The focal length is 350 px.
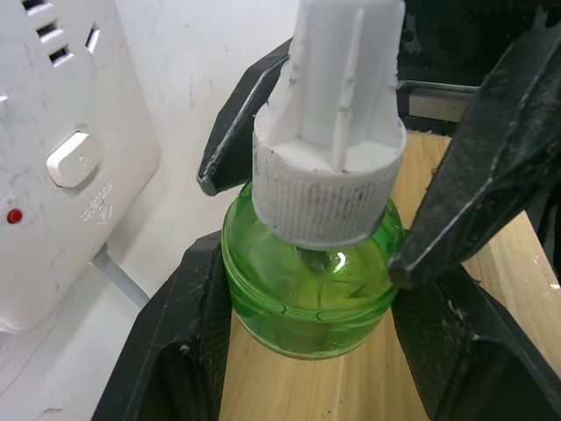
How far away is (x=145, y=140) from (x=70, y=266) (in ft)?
0.189

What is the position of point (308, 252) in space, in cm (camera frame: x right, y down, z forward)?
(0.6, 0.8, 6.5)

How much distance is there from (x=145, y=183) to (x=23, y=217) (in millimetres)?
59

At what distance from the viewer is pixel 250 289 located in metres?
0.070

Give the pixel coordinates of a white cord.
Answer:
(117, 274)

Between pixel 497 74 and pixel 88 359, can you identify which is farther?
pixel 88 359

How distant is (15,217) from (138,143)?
0.186ft

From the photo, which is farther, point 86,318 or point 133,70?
point 86,318

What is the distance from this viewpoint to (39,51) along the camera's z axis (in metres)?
0.091

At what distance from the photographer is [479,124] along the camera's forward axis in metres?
0.062

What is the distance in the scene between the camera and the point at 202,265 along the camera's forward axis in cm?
7.0

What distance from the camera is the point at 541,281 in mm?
322

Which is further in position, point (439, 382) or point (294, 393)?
point (294, 393)

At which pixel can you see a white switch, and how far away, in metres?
(74, 160), 0.106 metres

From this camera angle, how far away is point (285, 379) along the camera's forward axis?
27.9 cm

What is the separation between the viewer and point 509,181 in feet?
0.182

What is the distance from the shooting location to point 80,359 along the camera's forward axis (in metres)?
0.165

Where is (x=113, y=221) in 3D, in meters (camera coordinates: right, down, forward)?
(-0.063, 0.006, 0.133)

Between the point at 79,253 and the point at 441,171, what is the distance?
114mm
